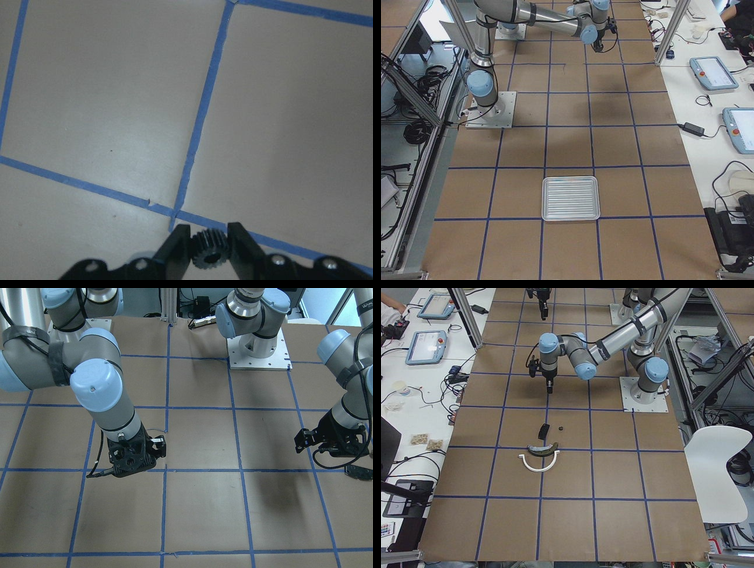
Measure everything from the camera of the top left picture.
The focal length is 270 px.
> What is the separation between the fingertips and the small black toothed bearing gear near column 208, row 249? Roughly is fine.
approx. 1 inch
